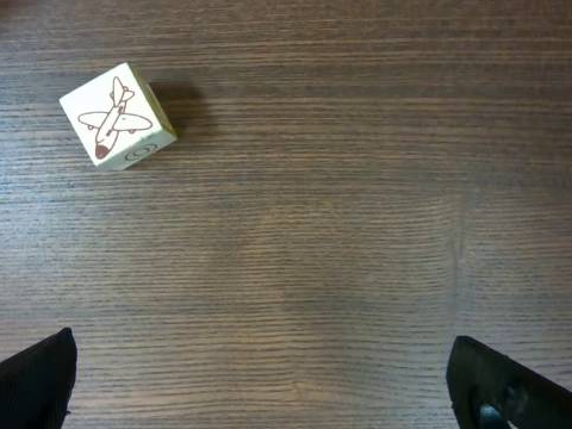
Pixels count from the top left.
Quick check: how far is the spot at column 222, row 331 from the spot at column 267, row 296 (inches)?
1.1
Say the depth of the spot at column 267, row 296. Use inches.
7.2
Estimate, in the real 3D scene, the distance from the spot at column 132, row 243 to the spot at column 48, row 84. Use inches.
3.2
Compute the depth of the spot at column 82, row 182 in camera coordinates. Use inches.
6.8
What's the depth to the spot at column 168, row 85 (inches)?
6.8
